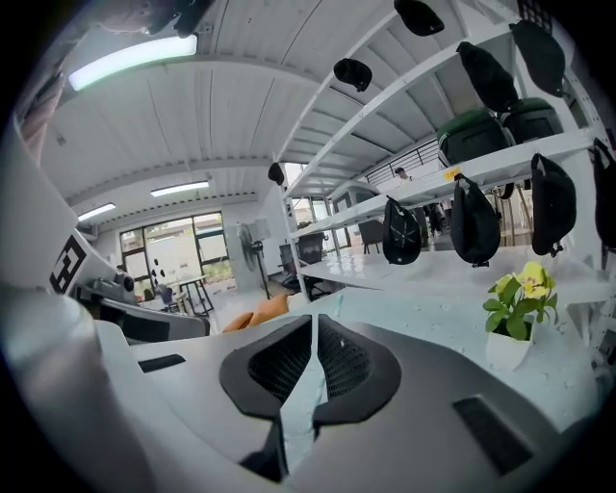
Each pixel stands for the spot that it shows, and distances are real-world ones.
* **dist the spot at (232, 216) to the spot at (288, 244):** 188.6 centimetres
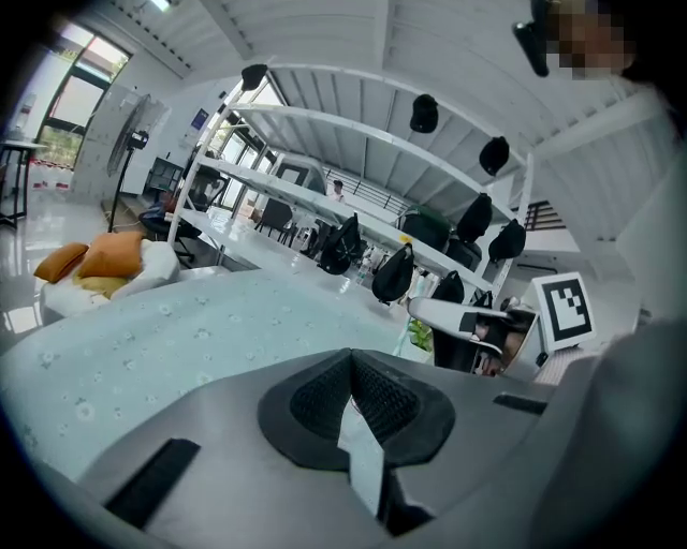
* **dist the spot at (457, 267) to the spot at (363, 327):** 52.6 centimetres
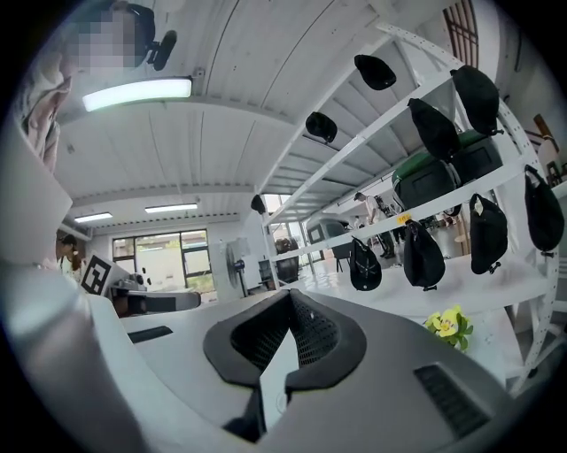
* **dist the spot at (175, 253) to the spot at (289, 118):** 467.1 centimetres
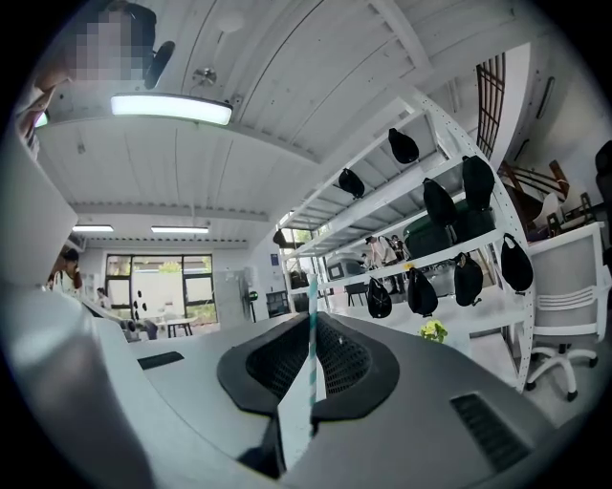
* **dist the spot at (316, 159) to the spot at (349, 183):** 139.4 centimetres
